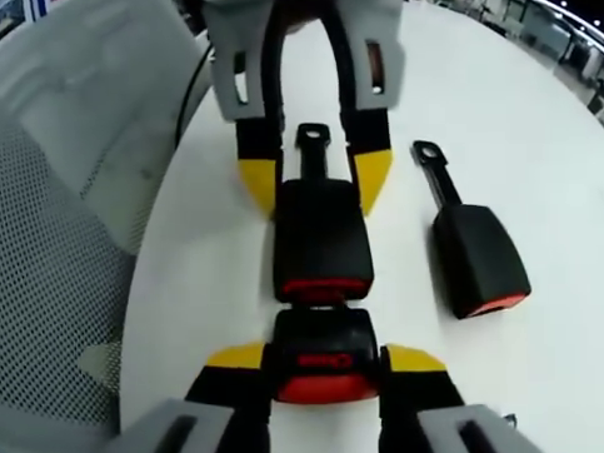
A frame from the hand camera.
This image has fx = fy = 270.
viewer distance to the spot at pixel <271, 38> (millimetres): 101
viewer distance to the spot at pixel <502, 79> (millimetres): 364
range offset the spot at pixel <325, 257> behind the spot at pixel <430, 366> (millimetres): 47
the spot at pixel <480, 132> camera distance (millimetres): 237
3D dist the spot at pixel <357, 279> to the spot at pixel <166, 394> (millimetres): 120
